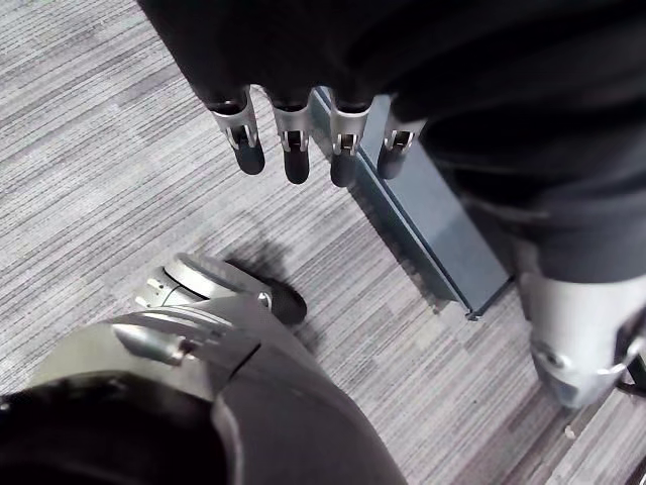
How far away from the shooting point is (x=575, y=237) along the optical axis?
71mm

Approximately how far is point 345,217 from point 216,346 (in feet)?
1.528

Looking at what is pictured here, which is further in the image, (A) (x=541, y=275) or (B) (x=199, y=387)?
(B) (x=199, y=387)

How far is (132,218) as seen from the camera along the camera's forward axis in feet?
1.646

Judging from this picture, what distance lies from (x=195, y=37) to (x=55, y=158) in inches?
23.10

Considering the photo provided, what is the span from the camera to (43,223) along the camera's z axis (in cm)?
47.5

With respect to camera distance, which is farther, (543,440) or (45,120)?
(543,440)

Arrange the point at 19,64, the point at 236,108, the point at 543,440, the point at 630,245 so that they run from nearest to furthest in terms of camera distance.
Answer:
the point at 630,245, the point at 236,108, the point at 19,64, the point at 543,440

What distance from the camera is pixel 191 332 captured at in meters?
0.146

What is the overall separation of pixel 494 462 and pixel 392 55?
81.3cm

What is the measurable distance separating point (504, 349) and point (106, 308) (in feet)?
2.455

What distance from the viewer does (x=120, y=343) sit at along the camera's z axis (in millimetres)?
129

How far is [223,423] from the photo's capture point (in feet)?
0.339

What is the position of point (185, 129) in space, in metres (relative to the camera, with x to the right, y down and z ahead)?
(-0.253, -0.210, 0.529)

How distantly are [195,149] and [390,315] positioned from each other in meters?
0.467

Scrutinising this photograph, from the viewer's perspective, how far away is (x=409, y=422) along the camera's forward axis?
0.593 metres

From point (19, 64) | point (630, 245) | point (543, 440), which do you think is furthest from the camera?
point (543, 440)

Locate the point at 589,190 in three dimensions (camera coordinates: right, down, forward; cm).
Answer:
(5.1, -1.2, 6.1)

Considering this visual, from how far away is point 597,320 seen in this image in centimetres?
9.0

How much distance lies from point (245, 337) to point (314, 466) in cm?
7.6

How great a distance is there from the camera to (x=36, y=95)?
0.474 m

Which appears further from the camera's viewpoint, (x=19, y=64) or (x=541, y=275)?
(x=19, y=64)

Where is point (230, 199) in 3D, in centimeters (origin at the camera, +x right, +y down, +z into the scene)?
(-17.8, -9.2, 53.9)
